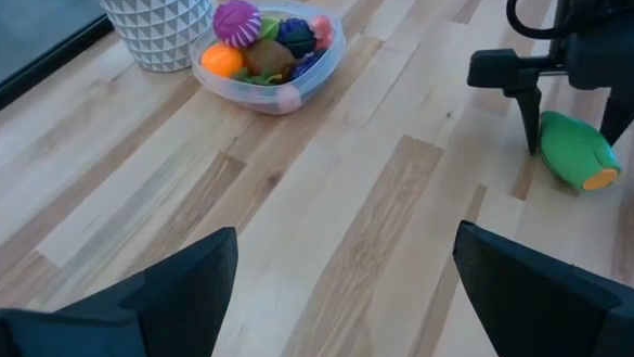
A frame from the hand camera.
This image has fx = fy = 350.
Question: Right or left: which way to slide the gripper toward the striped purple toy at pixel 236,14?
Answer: Left.

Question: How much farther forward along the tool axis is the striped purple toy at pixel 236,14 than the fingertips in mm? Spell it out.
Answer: Three hundred thirty-six millimetres.

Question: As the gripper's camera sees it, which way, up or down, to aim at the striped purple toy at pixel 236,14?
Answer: Up.

